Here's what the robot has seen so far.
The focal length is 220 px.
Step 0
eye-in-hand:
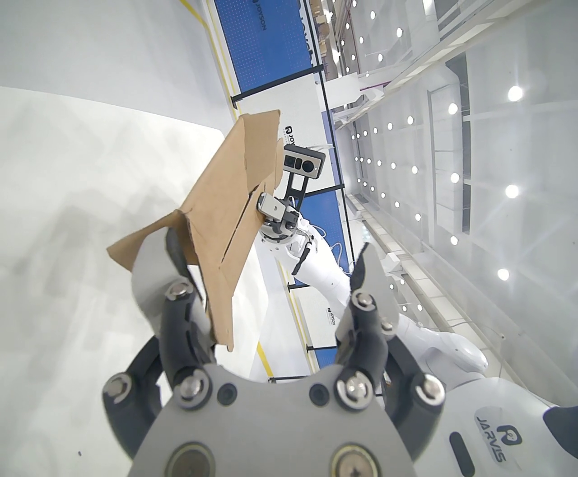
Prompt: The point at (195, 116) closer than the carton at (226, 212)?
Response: No.

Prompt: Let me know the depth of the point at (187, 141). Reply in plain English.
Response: Around 0.432 meters.

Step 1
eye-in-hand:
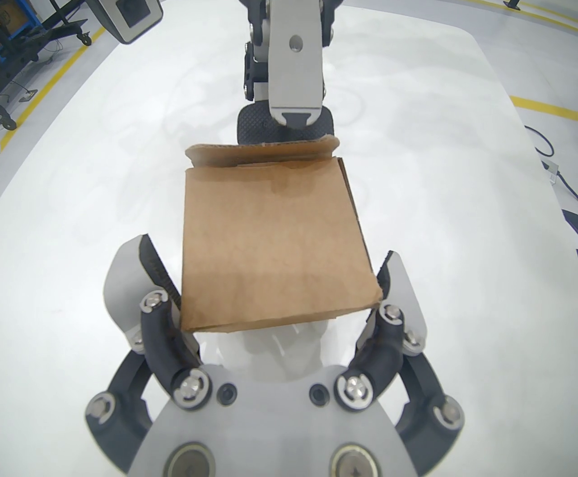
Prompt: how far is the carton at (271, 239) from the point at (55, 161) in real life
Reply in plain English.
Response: They're about 0.286 meters apart.

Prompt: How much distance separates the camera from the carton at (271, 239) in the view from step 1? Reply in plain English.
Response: It's 0.095 meters away.

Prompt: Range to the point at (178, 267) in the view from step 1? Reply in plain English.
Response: 0.174 meters from the camera.

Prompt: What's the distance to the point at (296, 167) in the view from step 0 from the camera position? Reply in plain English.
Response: The depth is 0.329 meters.

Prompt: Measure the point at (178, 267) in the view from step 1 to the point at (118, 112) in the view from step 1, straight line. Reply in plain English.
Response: Approximately 0.223 meters.

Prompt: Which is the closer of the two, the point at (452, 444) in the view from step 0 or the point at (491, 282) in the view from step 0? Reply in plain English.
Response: The point at (452, 444) in the view from step 0 is closest.

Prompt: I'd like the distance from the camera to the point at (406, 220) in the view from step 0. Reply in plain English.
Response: 5.649 meters.

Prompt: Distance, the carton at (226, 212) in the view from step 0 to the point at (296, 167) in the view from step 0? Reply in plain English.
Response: Estimated: 0.205 meters.

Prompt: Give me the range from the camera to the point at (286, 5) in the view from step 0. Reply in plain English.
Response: Roughly 2.304 meters from the viewpoint.

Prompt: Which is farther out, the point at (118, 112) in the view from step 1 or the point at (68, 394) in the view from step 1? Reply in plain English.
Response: The point at (118, 112) in the view from step 1 is further.

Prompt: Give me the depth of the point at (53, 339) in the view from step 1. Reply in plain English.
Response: Approximately 0.151 meters.

